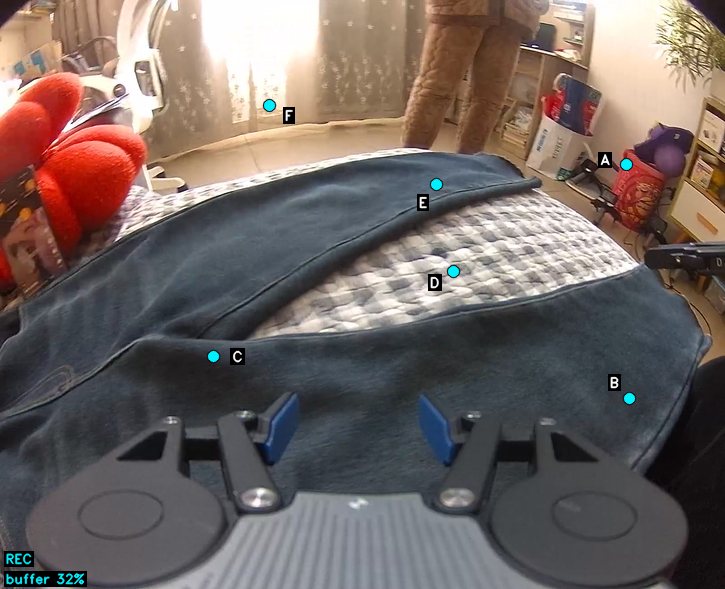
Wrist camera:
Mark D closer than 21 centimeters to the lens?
No.
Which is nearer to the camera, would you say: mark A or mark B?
Weighing mark A against mark B for camera distance, the nearer is mark B.
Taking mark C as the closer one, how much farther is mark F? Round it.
The depth of mark F exceeds that of mark C by 147 centimeters.
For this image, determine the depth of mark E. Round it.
Measured from the camera, mark E is 38 centimeters away.
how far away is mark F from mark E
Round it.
The 3D distance between mark E and mark F comes to 179 centimeters.
